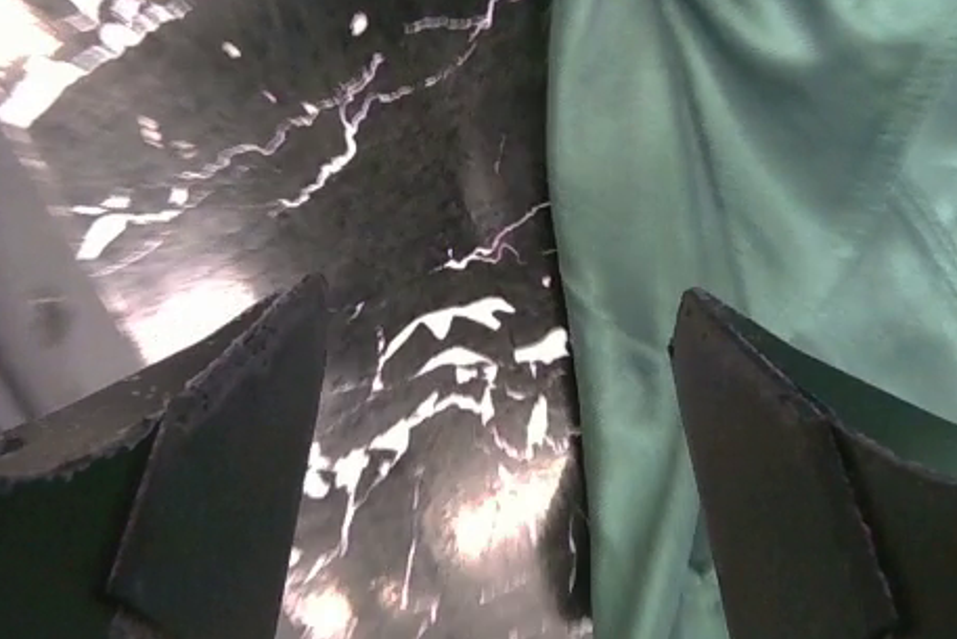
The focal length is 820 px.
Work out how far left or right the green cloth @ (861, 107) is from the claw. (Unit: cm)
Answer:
right 9.9
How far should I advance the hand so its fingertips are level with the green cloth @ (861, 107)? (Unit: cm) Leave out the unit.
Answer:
7.9
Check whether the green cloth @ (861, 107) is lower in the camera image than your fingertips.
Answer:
no
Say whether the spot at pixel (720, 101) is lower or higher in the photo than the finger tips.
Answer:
higher
